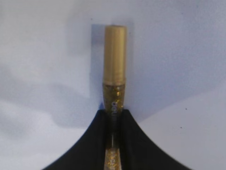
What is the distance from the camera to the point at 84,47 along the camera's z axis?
104 millimetres

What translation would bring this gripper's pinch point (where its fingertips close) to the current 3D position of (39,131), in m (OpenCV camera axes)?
(-0.052, 0.012, 0.003)

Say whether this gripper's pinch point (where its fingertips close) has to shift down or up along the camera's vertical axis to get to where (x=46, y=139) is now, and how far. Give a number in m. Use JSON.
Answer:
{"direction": "down", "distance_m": 0.019}

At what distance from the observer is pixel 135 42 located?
0.103 meters

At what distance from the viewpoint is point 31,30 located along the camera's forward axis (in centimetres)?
10.0

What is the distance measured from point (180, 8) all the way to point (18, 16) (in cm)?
9.0

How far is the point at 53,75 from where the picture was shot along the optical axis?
0.110m

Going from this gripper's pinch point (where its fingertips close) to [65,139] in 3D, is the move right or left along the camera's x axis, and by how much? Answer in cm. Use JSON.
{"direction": "left", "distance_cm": 3.4}

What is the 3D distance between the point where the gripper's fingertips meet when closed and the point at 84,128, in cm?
2.2

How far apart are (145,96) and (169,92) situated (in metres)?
0.016

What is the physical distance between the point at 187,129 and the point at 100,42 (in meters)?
0.087

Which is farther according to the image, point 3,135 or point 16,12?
point 3,135

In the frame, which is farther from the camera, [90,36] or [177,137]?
[177,137]

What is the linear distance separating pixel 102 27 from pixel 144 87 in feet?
0.150

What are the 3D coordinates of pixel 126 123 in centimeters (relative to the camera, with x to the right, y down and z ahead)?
(0.7, 2.5, 9.6)

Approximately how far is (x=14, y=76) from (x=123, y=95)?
69mm

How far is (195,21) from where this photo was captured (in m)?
0.100

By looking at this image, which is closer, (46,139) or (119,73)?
(119,73)

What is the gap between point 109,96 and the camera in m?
0.105

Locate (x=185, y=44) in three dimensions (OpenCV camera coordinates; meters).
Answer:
(0.043, -0.020, 0.104)

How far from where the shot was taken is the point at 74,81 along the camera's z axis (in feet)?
0.366

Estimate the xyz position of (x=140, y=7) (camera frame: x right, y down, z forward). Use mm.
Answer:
(15, -39, 97)

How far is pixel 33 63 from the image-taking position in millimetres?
107

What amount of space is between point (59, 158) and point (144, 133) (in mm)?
41

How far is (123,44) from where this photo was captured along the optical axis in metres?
0.099
